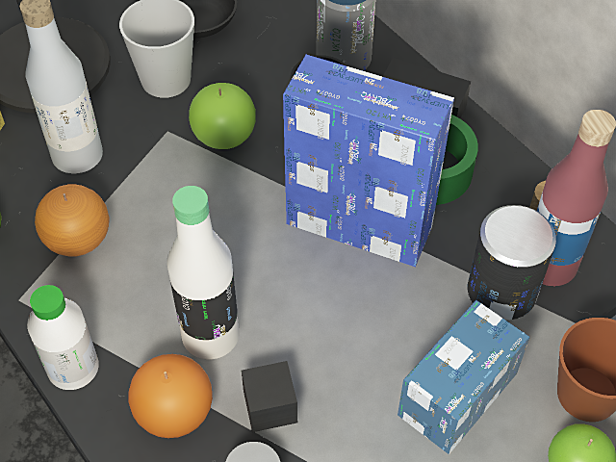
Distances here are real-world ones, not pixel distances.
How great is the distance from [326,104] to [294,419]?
0.31 metres

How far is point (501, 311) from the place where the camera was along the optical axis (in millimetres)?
1065

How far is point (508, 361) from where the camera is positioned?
96.9 centimetres

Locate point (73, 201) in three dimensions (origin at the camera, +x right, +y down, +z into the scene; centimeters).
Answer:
(-24.6, -3.1, 108.3)

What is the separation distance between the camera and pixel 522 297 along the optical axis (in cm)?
104.5

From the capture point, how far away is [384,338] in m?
1.07

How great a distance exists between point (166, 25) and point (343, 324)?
443 mm

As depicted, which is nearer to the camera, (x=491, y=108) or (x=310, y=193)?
(x=310, y=193)

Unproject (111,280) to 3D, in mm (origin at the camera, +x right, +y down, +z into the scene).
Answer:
(-212, 53, 1111)

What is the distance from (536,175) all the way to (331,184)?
27.5cm

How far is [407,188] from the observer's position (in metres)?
1.02

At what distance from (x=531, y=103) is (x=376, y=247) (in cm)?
47.3

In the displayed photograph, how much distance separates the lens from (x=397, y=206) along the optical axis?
1049 millimetres

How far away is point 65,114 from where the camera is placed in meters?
1.11

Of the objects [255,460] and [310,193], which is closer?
[255,460]

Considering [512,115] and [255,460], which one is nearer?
[255,460]

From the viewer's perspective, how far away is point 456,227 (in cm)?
115.3
